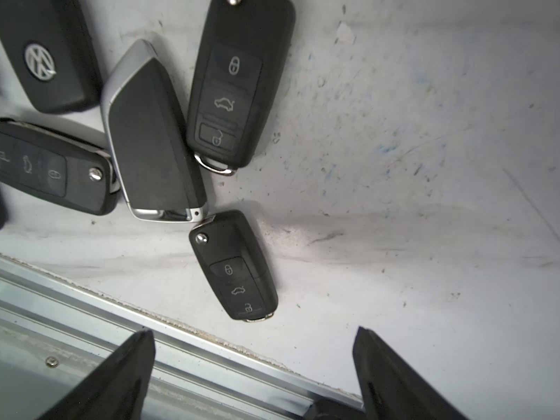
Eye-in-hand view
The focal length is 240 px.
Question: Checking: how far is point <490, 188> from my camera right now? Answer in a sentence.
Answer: The camera sees point <490, 188> at a depth of 12.7 cm.

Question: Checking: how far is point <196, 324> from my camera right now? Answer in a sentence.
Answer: The camera sees point <196, 324> at a depth of 15.6 cm.

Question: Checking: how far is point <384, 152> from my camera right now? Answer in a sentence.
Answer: The camera sees point <384, 152> at a depth of 12.0 cm.

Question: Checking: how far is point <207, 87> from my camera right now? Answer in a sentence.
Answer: The camera sees point <207, 87> at a depth of 9.3 cm.

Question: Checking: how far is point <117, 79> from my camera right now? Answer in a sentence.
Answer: The camera sees point <117, 79> at a depth of 9.5 cm.

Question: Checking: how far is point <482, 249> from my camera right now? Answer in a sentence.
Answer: The camera sees point <482, 249> at a depth of 13.9 cm.

